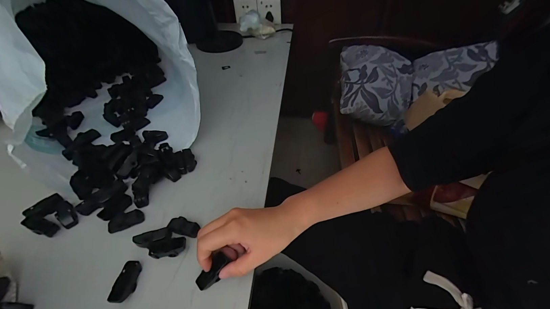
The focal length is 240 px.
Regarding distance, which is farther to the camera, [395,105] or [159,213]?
[395,105]

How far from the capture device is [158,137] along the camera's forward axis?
0.470 meters

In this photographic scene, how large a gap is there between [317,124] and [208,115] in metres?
0.836

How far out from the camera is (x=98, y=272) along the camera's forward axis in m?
0.317

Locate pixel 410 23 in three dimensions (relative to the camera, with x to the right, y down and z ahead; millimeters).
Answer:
(486, -469, 871)

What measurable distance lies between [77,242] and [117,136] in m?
0.211

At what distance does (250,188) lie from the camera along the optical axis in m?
0.397

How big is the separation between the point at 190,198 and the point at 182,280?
123 millimetres

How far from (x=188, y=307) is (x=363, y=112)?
67.2cm

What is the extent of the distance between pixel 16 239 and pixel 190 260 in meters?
0.239

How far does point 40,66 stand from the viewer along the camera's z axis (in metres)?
0.304

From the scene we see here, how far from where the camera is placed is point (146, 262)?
0.315 meters

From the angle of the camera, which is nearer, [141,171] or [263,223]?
[263,223]

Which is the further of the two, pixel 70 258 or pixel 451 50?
pixel 451 50

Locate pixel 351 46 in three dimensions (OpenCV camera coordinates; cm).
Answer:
(27.0, -38.0, 85.7)

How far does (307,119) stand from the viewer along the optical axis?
4.233ft

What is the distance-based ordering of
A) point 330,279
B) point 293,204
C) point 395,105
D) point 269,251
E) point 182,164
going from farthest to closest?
point 395,105 → point 330,279 → point 182,164 → point 293,204 → point 269,251

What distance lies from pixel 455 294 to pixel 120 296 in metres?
0.386

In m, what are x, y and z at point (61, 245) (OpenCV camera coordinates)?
(-0.294, 0.126, 0.335)

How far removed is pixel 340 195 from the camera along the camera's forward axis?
32.4 centimetres

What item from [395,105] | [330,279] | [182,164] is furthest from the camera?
[395,105]

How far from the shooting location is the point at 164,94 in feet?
2.032

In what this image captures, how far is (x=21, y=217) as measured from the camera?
1.145 ft
